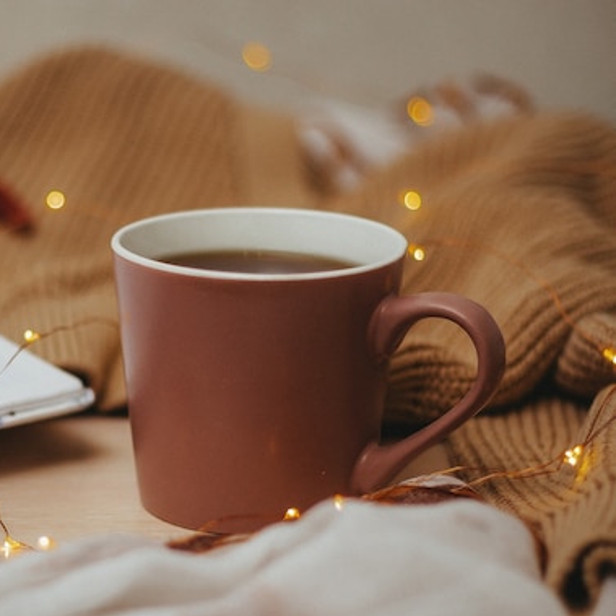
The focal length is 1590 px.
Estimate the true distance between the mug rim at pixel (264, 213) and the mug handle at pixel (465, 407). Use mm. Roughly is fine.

98 millimeters.

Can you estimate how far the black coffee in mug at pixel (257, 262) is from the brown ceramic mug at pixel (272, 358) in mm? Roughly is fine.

67 millimeters.

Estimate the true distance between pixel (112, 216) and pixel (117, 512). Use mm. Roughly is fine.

260 millimeters.

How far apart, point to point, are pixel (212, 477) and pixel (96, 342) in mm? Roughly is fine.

117 millimeters.

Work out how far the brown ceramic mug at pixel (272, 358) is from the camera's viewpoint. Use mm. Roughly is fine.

450 millimeters.

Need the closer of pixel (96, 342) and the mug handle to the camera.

The mug handle.

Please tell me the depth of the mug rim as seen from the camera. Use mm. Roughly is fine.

511 millimeters.

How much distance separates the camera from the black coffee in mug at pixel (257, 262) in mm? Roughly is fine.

510 millimeters.

